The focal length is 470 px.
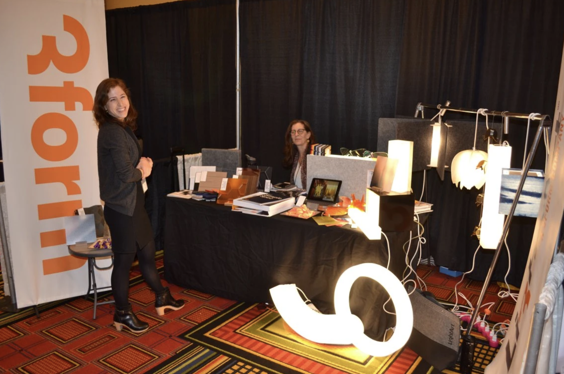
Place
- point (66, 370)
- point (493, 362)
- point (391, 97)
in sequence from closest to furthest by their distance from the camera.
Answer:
point (493, 362)
point (66, 370)
point (391, 97)

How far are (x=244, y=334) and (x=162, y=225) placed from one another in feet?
5.74

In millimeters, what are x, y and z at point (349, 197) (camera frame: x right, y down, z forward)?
(439, 71, 3082)

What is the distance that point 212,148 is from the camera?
12.5 ft

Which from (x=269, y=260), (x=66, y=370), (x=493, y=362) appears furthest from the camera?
(x=269, y=260)

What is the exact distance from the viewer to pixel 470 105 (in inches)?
144

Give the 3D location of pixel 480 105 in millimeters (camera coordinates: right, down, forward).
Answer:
(1508, -623, 3598)

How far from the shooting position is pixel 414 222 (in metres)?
2.88

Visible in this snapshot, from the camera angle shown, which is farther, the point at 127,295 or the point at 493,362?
the point at 127,295

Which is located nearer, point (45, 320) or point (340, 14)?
point (45, 320)

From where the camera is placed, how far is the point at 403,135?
2.78 metres

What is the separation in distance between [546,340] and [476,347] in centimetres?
179

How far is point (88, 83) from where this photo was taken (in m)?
3.26

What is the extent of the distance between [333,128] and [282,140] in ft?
1.90

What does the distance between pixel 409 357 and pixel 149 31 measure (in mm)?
4728

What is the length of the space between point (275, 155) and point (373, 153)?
1818 mm

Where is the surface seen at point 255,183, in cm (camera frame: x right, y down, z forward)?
(-19, -3, 338)

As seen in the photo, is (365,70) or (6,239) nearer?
(6,239)

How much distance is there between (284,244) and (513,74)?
2.09m

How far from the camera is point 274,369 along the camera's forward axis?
2500 mm

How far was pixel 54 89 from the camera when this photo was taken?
3.12m

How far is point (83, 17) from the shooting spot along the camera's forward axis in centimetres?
321

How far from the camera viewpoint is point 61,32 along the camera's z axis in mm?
3109
